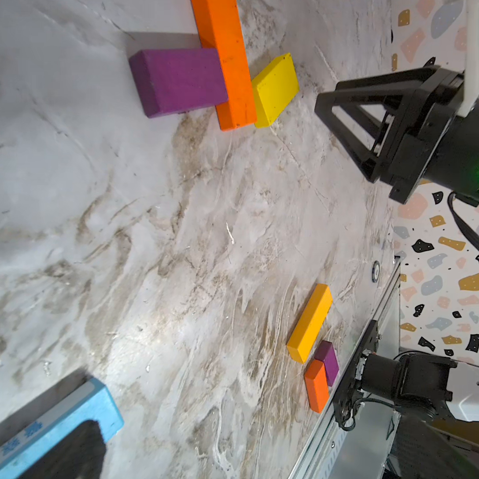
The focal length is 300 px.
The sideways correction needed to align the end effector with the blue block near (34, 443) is 9.6 cm left.
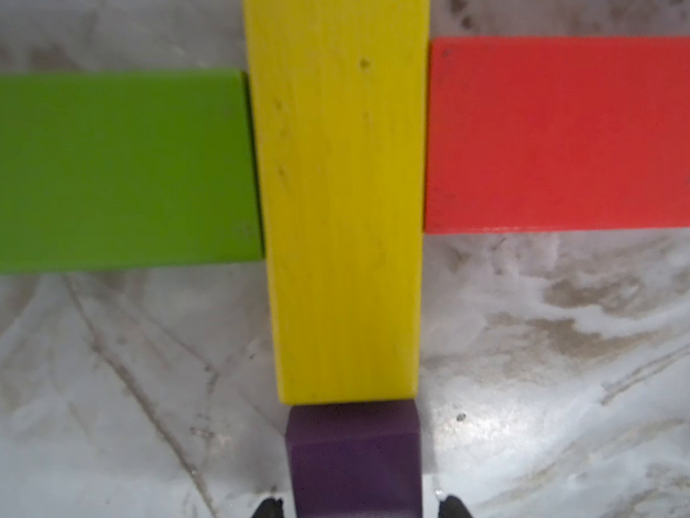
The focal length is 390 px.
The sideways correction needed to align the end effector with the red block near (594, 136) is 3.9 cm right.
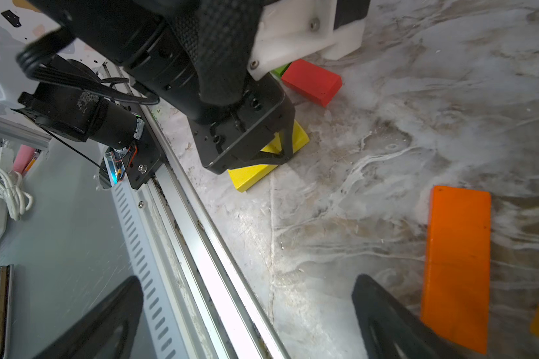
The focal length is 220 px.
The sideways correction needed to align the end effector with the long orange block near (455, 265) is 13.0 cm right.
